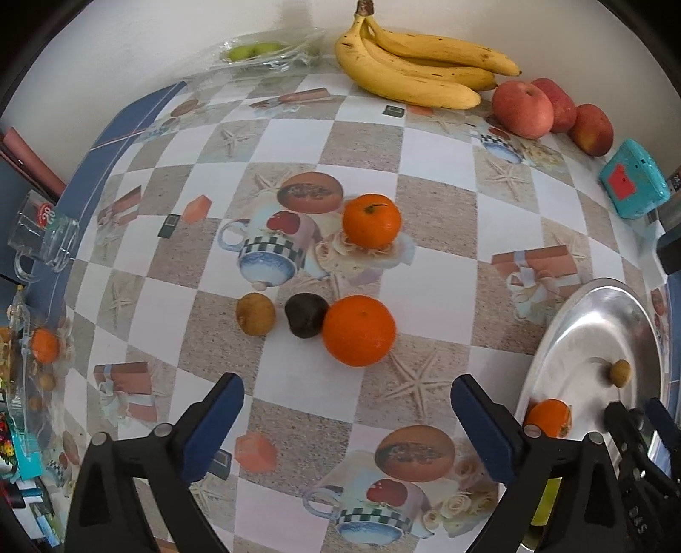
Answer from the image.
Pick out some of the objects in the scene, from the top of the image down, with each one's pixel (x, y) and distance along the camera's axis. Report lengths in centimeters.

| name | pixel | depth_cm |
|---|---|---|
| dark round fruit | [305, 312] | 14.9 |
| small brown round fruit | [255, 312] | 14.7 |
| small brown round fruit | [416, 453] | 14.0 |

